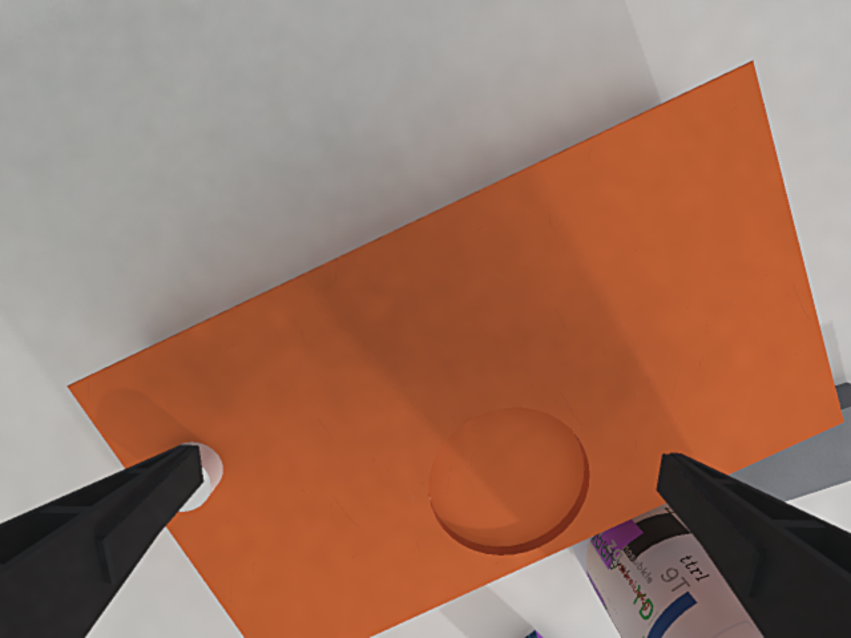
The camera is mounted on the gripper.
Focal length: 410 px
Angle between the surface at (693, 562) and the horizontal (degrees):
90
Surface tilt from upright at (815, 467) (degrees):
90
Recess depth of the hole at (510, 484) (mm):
4
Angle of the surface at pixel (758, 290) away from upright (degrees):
90
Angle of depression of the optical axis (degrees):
78
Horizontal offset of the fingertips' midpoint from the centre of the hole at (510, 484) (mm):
38
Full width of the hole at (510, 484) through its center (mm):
53
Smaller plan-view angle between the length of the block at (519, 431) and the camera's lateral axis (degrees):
25
